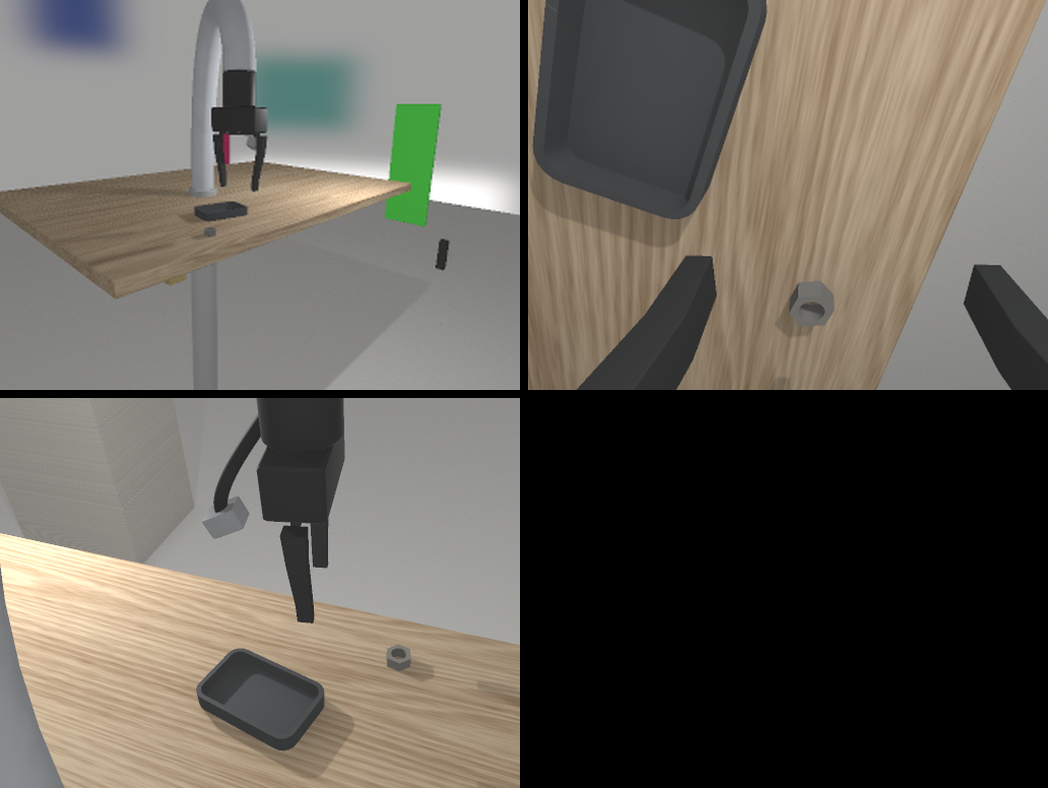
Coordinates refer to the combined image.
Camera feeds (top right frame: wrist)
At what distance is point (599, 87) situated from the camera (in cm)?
17.3

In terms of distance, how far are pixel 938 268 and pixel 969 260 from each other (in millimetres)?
115

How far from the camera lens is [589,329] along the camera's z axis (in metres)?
0.26

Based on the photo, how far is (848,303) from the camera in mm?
236

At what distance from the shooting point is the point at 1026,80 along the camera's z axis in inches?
36.56

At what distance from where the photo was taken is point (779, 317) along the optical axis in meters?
0.25

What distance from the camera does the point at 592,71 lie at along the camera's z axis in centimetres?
16.9

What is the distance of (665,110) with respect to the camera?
0.578 feet

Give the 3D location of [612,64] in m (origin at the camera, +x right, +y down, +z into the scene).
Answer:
(-0.084, -0.064, 0.167)

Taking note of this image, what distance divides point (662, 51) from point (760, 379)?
9.71 inches

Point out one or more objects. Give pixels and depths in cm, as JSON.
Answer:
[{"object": "nut", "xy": [811, 310], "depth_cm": 23.5}, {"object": "tray", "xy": [639, 60], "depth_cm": 16.5}]

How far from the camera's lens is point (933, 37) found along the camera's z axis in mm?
152

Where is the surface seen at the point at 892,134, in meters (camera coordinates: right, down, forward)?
(0.058, -0.033, 0.176)
